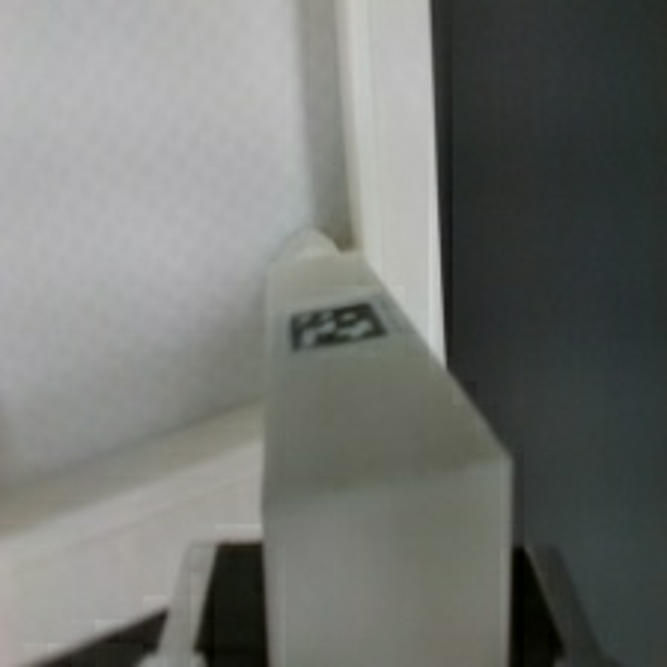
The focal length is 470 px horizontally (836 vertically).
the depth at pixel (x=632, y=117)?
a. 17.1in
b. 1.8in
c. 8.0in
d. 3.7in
c
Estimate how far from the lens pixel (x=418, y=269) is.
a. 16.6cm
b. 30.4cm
a
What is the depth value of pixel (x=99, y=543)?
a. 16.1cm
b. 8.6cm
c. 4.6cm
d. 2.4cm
a
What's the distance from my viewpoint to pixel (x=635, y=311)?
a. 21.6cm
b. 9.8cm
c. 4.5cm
a
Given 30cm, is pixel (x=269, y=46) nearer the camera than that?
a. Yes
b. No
a
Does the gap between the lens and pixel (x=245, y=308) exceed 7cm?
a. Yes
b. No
a
